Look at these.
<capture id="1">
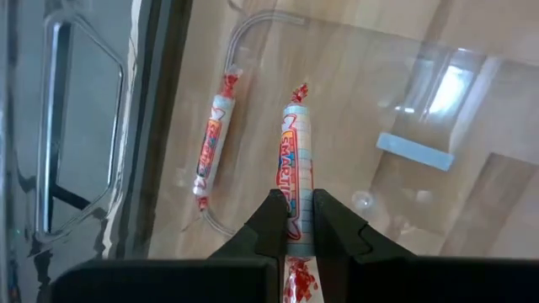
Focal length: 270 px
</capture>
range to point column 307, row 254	3.6 inches
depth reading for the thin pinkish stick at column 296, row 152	4.4 inches
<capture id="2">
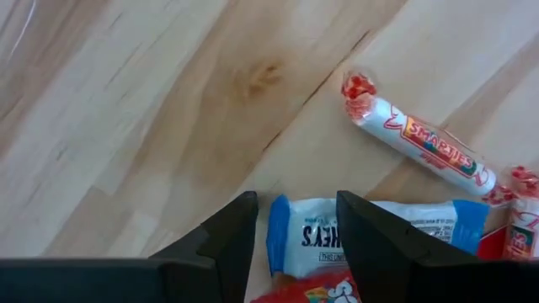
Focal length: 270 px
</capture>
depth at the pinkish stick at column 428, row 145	3.7 inches
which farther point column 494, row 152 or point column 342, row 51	point column 494, row 152
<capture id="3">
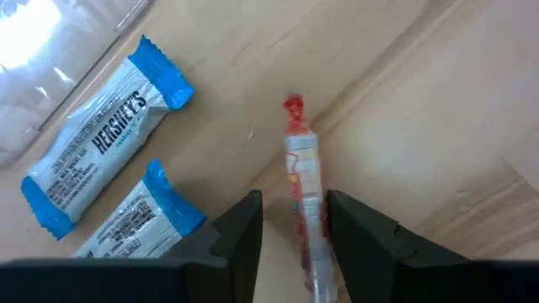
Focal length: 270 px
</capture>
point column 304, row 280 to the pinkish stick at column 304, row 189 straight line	1.7 inches
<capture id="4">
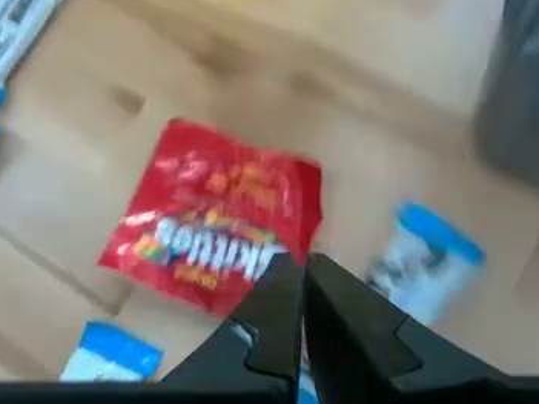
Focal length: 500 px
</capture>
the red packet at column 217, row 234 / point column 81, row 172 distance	2.9 inches
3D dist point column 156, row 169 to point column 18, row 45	3.8 inches
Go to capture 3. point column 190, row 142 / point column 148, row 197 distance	1.1 inches
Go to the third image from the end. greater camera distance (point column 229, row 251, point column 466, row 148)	point column 466, row 148
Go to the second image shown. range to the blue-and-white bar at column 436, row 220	4.3 inches
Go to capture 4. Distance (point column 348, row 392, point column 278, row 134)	6.0 inches
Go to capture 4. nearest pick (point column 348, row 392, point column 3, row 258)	point column 348, row 392
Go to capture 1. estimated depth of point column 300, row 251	3.6 inches
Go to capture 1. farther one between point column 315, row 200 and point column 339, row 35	point column 339, row 35
